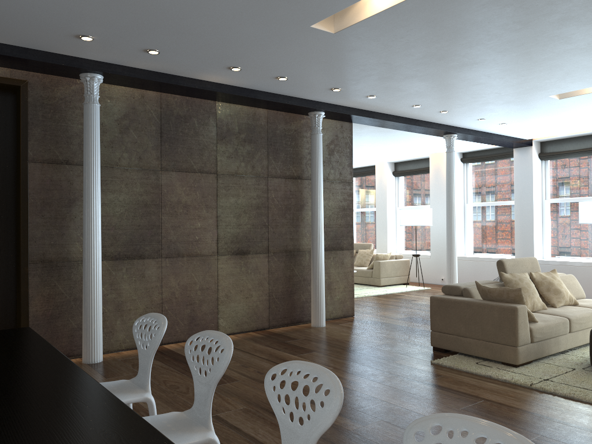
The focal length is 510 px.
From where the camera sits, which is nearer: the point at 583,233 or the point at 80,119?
the point at 80,119

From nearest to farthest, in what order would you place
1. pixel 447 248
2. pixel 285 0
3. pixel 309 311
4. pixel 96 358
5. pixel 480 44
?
pixel 285 0, pixel 480 44, pixel 96 358, pixel 309 311, pixel 447 248

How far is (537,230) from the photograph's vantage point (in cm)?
1005

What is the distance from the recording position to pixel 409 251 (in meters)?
12.9

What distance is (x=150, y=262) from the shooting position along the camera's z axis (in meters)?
5.79

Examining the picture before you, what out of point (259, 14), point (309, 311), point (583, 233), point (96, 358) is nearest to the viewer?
point (259, 14)

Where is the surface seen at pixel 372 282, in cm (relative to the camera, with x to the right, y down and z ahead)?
(171, 136, 1142)

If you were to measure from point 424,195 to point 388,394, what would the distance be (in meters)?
9.07

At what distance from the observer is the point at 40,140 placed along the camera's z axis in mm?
5129

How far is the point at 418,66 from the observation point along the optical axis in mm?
5333

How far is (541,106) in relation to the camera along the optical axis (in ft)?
23.4

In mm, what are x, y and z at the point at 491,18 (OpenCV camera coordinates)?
(1573, -1633, 4120)

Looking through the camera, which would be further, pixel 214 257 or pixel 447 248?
pixel 447 248

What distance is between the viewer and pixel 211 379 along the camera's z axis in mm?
2311

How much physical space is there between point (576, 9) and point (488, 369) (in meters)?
3.10

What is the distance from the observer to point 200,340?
248 centimetres

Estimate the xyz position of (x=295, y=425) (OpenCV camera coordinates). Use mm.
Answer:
(-1, 710, 1792)

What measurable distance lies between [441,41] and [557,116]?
4.16m

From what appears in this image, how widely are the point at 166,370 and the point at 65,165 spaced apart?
2.33 metres

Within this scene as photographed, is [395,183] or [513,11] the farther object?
[395,183]

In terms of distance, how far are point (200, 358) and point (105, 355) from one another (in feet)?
11.5

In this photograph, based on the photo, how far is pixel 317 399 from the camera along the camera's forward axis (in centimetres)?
172

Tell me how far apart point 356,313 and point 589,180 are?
17.2 feet
